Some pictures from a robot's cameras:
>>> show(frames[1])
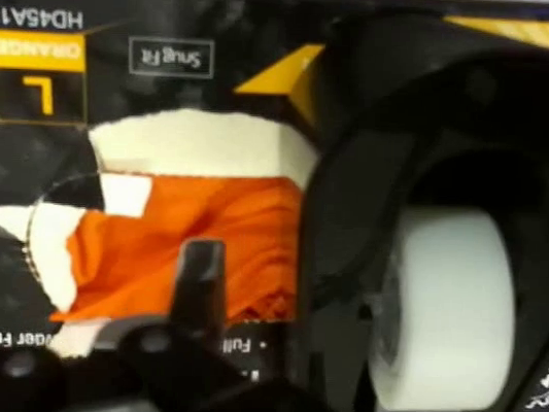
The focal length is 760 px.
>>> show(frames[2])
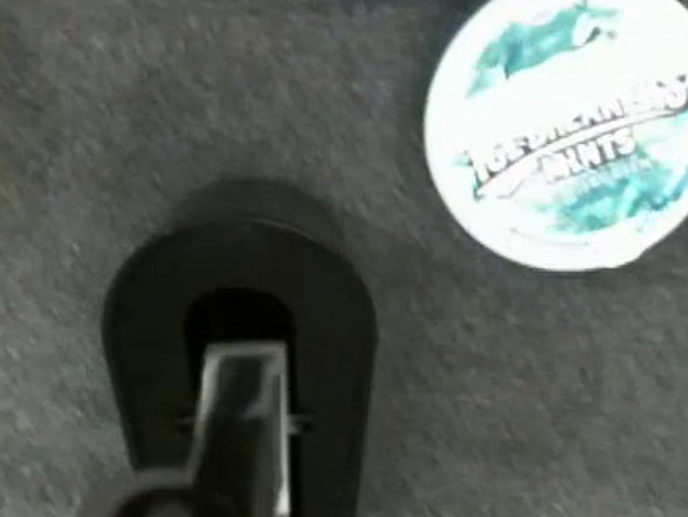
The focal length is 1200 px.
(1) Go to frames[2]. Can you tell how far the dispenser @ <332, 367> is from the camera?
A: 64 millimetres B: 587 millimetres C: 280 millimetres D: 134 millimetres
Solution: C
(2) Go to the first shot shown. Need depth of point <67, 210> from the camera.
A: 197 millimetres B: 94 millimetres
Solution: A
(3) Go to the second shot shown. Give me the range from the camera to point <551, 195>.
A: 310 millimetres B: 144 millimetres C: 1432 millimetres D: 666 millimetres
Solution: A
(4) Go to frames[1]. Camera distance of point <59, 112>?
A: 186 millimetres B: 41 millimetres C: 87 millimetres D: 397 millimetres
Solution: A
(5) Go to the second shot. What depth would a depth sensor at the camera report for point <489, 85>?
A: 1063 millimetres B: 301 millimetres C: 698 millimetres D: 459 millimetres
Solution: B
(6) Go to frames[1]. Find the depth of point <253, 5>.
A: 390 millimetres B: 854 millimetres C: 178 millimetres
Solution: C
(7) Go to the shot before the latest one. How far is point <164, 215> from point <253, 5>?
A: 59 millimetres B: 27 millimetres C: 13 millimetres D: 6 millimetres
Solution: A
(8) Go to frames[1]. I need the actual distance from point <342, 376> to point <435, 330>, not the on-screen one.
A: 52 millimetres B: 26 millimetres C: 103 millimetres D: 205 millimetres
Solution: B
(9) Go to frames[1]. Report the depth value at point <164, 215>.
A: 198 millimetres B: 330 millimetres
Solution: A
